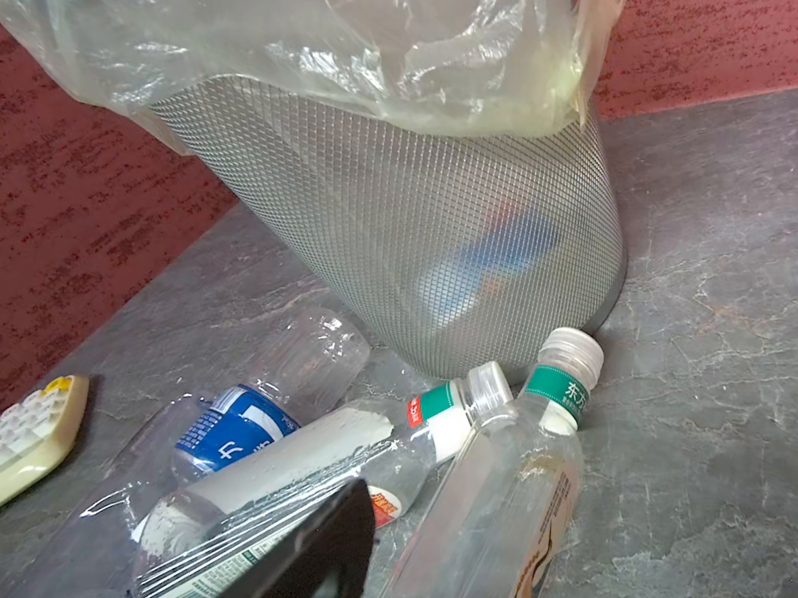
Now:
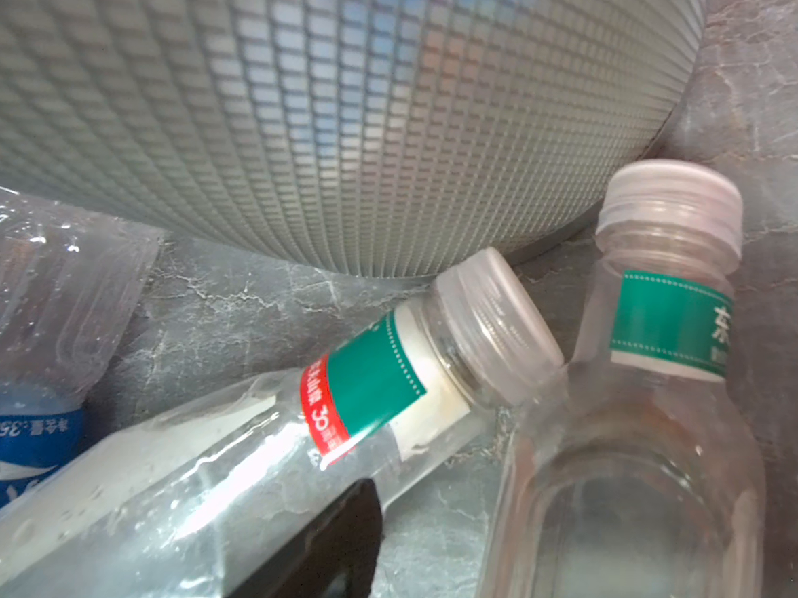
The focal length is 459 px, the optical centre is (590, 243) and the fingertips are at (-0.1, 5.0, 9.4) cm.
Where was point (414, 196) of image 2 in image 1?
[473, 339]
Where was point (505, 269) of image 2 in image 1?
[498, 370]
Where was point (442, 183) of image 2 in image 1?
[486, 334]
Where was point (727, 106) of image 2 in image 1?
[627, 319]
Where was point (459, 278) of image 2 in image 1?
[478, 371]
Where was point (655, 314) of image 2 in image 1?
[545, 382]
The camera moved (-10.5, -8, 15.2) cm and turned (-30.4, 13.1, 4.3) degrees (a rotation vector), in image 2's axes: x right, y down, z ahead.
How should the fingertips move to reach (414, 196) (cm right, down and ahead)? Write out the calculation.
Match in image 1: (473, 339)
Lens distortion: small, but non-square pixels can throw off triangulation
Estimated depth ≈ 10.5 cm
Right of the camera = (x - centre x) × depth / focal length = (414 - 590) × 10.5 / 459 = -4.0 cm
Down from the camera = (y - centre y) × depth / focal length = (196 - 243) × 10.5 / 459 = -1.1 cm
Offset = (right, down, depth) - fingertips = (-4.0, -1.1, 10.5) - (-0.1, 5.0, 9.4) = (-3.9, -6.1, 1.1) cm
If I closed now, would that point be between the fingertips? no
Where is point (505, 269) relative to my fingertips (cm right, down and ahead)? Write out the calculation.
Match in image 1: (498, 370)
Lens distortion: small, but non-square pixels can throw off triangulation
Estimated depth ≈ 12.2 cm
Right of the camera = (x - centre x) × depth / focal length = (505 - 590) × 12.2 / 459 = -2.3 cm
Down from the camera = (y - centre y) × depth / focal length = (269 - 243) × 12.2 / 459 = 0.7 cm
Offset = (right, down, depth) - fingertips = (-2.3, 0.7, 12.2) - (-0.1, 5.0, 9.4) = (-2.2, -4.3, 2.8) cm
If I closed now, would that point be between the fingertips? no
